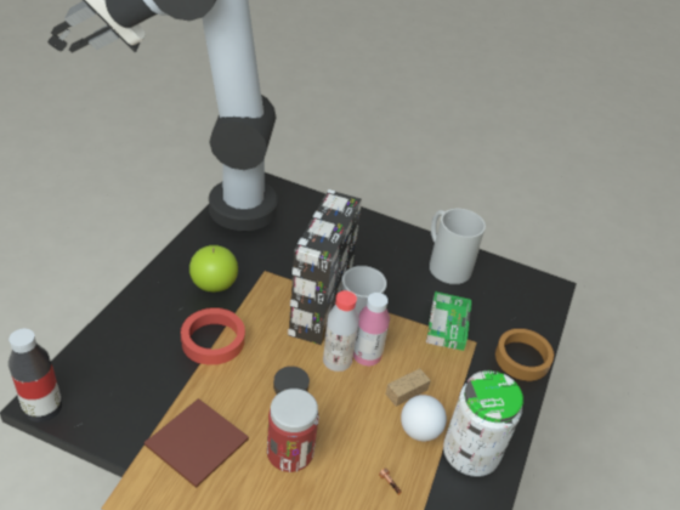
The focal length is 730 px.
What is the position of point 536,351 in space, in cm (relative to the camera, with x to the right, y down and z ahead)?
(33.8, 16.6, 123.3)

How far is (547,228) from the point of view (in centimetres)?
266.4

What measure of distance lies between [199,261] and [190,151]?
166.2cm

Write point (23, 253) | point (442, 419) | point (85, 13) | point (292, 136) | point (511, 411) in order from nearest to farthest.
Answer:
point (511, 411) < point (442, 419) < point (85, 13) < point (23, 253) < point (292, 136)

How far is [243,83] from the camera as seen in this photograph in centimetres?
121.4

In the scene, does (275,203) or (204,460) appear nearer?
(204,460)

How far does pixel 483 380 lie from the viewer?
38.80 inches

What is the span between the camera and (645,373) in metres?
2.181

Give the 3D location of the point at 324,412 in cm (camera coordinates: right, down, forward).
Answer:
(-2.3, 23.8, 109.8)

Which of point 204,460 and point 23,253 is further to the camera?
point 23,253

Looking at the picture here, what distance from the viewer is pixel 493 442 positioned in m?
0.976

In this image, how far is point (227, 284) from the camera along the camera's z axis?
1.240 meters

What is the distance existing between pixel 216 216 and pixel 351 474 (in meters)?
0.582

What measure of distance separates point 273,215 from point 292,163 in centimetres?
142.4

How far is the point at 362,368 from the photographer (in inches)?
45.97

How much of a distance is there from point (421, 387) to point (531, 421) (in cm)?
18.0

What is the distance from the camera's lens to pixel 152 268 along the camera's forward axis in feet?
4.243
